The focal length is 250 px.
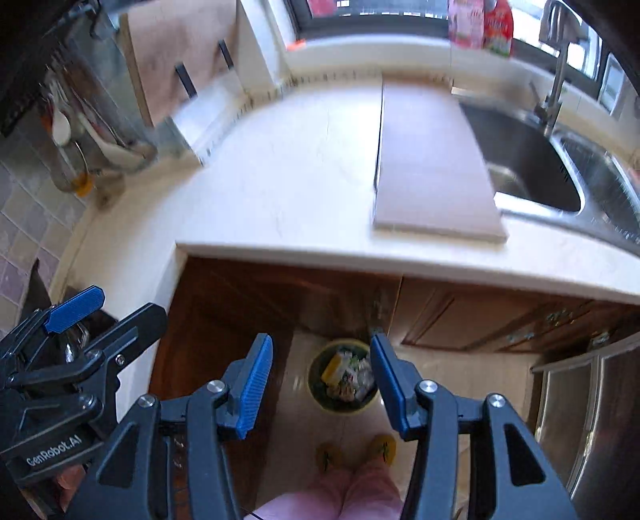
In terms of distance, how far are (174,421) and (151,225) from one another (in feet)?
1.483

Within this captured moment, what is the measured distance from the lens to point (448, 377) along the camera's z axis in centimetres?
81.2

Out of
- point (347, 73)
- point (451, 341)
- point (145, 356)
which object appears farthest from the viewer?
point (451, 341)

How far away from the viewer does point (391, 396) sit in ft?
0.263

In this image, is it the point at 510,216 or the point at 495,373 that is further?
the point at 495,373

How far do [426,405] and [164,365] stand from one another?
1.419 feet

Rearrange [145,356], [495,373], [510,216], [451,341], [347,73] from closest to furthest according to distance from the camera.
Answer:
[510,216] → [145,356] → [347,73] → [451,341] → [495,373]

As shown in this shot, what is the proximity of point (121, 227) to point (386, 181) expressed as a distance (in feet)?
1.876

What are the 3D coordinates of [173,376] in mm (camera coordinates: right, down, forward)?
(-274, 189, 369)

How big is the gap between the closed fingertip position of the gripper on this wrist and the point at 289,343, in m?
0.872

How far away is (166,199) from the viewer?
412 mm

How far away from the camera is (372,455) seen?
0.719 metres

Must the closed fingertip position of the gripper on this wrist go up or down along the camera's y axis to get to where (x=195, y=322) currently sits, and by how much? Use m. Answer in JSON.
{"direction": "down", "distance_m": 0.057}

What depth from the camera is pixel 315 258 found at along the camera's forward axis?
0.289 meters

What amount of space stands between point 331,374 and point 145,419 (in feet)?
2.809

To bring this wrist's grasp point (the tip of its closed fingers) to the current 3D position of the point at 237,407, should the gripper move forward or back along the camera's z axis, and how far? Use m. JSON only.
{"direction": "back", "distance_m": 0.059}

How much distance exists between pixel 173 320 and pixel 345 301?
1.021 ft

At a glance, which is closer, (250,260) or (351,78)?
(250,260)

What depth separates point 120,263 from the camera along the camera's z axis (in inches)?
14.59

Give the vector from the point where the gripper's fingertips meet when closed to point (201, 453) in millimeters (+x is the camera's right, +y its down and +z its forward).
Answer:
(-33, 11, -83)

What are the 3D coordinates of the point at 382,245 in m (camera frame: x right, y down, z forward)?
(0.069, -0.033, 0.264)

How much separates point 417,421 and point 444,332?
585 mm

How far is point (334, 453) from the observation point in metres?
0.747

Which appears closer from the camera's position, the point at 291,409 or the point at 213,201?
the point at 213,201

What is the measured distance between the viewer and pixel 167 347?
35.6cm

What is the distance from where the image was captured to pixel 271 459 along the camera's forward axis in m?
0.796

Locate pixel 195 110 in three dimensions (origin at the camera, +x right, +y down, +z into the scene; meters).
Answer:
(-0.258, -0.338, 0.371)
